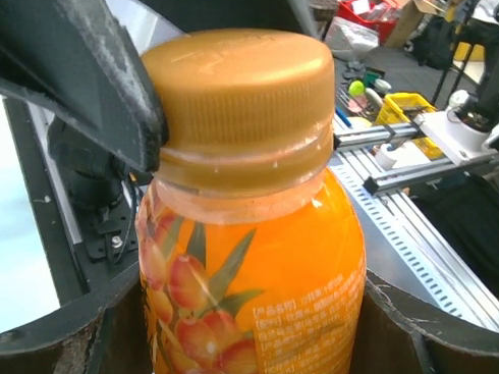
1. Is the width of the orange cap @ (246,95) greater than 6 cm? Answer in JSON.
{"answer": false}
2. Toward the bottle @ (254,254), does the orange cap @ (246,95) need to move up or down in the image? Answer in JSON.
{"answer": "down"}
